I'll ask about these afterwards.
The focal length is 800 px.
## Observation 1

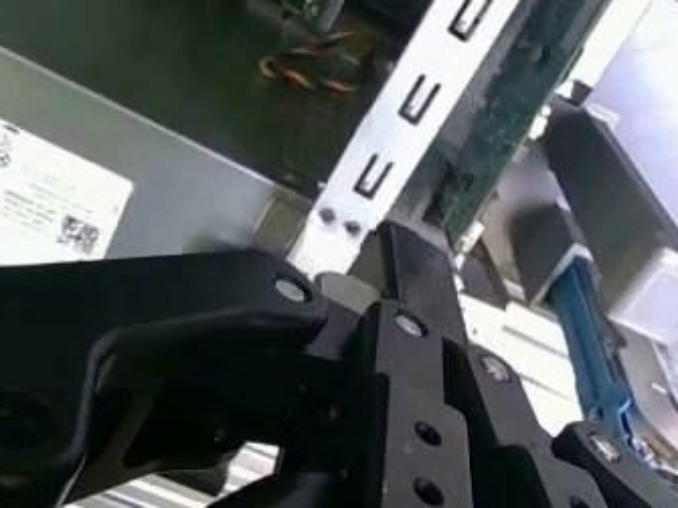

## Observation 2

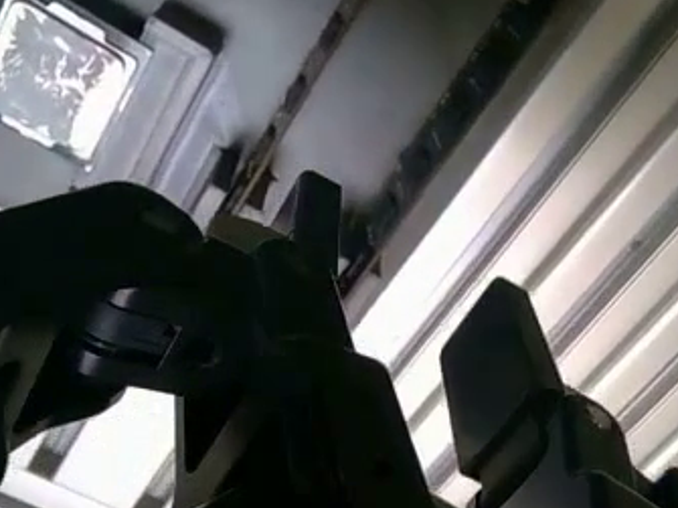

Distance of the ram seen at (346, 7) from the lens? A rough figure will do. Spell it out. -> twenty centimetres
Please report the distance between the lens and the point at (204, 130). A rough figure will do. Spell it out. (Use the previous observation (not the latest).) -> twenty-two centimetres
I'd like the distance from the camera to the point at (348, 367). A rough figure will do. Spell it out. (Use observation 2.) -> nine centimetres
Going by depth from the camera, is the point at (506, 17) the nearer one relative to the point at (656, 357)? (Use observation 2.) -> yes
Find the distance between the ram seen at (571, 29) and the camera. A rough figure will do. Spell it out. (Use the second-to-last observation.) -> twenty-eight centimetres
